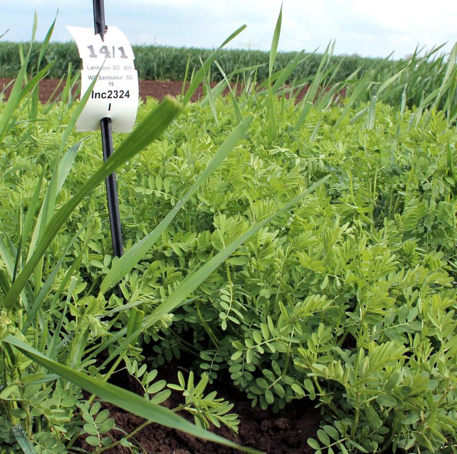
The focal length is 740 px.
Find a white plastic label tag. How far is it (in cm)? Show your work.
Pixel: (109, 80)
Opposite edges: (93, 29), (115, 131)
Apparent size = √((115 - 93)² + (131 - 29)²) = 104 px
Physical size ≈ 11.6 cm
Distance = focal length × physical size / apparent size = 740 × 11.6 / 104 = 82.5 cm
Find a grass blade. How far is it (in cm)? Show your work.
Pixel: (93, 181)
Opposite edges: (4, 303), (172, 99)
Apparent size = √((172 - 4)² + (303 - 99)²) = 264 px
Physical size ≈ 18.1 cm
Distance = focal length × physical size / apparent size = 740 × 18.1 / 264 = 50.7 cm
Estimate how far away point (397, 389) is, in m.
0.693
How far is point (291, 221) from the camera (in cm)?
89.7
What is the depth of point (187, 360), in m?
0.895
